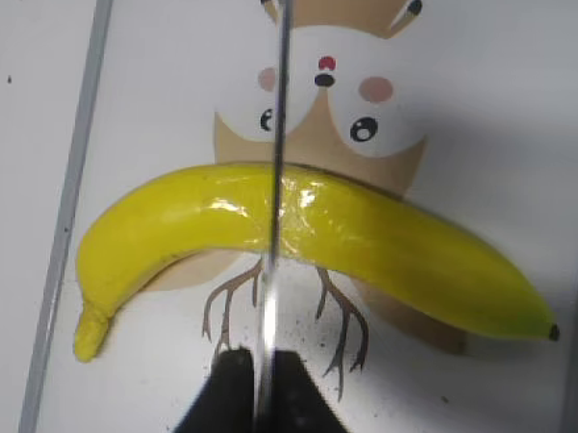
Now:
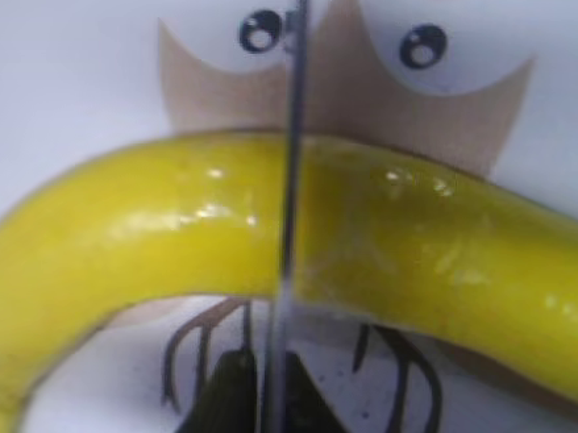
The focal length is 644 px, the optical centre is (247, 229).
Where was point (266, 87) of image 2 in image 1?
[273, 149]
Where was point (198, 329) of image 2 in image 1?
[225, 291]
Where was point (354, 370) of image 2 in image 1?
[317, 318]
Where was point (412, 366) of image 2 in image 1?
[351, 316]
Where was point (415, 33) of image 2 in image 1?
[359, 122]
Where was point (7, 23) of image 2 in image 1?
[129, 108]
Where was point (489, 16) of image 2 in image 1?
[401, 114]
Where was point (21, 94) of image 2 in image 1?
[134, 148]
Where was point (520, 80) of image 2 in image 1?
[419, 150]
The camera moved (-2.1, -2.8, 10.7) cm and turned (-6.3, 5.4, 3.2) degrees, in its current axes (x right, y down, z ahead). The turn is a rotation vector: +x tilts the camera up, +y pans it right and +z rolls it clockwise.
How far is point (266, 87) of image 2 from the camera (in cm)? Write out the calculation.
Match in image 1: (273, 149)
Lens distortion: small
Corrected for the turn = (273, 149) rotated by (6.3, -5.4, -3.2) degrees = (206, 76)
Disparity in x = 206 - 266 = -60 px
Pixels from centre = 206 - 247 = -41 px
Depth = (focal length × move right - pixels from centre × move ahead) / disparity = (644 × (-2.1) - (-41) × 10.7) / (-60) = (-1352.4 - (-438.7)) / (-60) = -913.7 / (-60) = 15.2 cm
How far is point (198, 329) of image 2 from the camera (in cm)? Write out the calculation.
Match in image 1: (225, 291)
Lens distortion: small
Corrected for the turn = (225, 291) rotated by (6.3, -5.4, -3.2) degrees = (166, 223)
Disparity in y = 223 - 329 = -106 px
Pixels from centre = 223 - 229 = -6 px
Depth = (focal length × move down - pixels from centre × move ahead) / disparity = (644 × (-2.8) - (-6) × 10.7) / (-106) = (-1803.2 - (-64.2)) / (-106) = -1739 / (-106) = 16.4 cm
